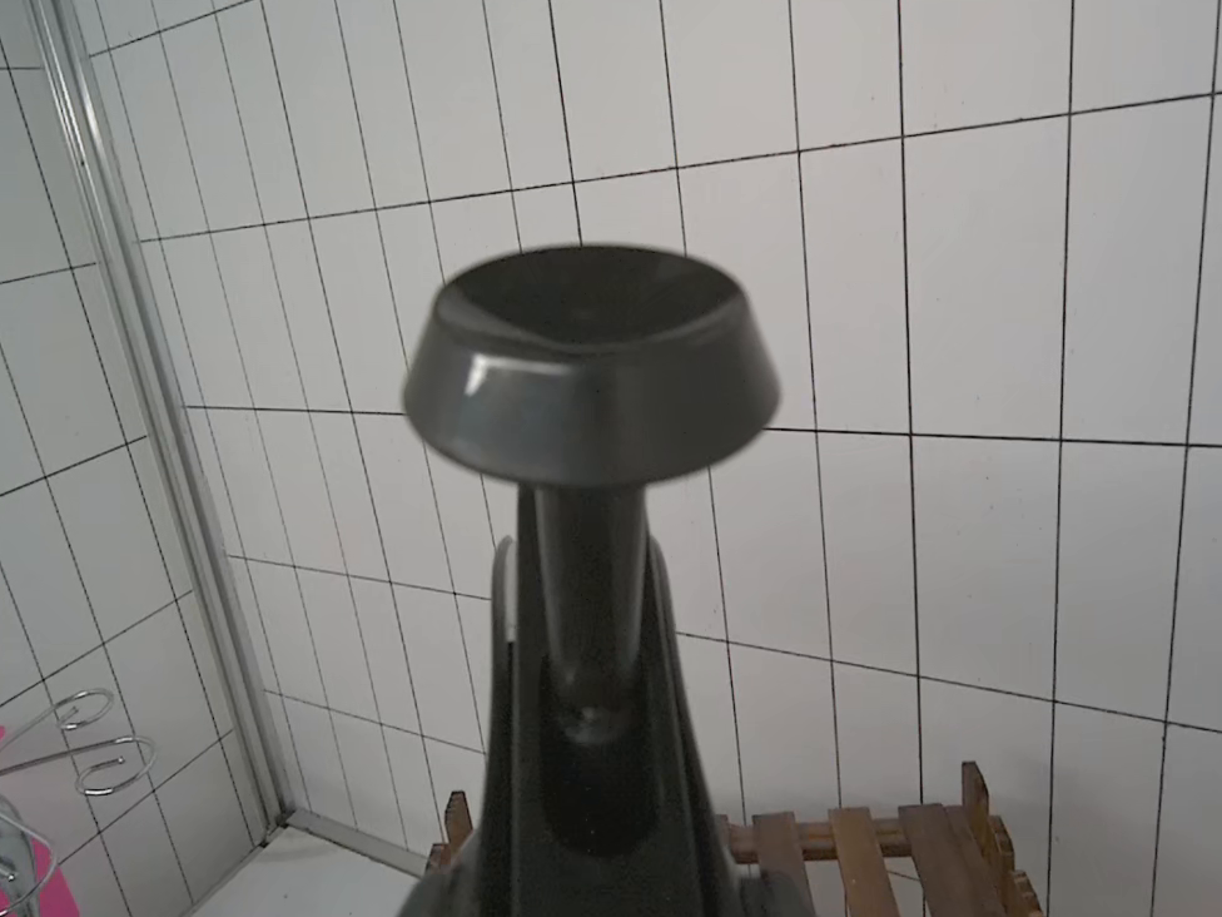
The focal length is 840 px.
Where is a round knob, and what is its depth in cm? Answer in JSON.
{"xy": [595, 373], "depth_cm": 7.0}
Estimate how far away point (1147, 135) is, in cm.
40.0
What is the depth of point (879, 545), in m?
0.54
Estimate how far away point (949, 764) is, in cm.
56.4
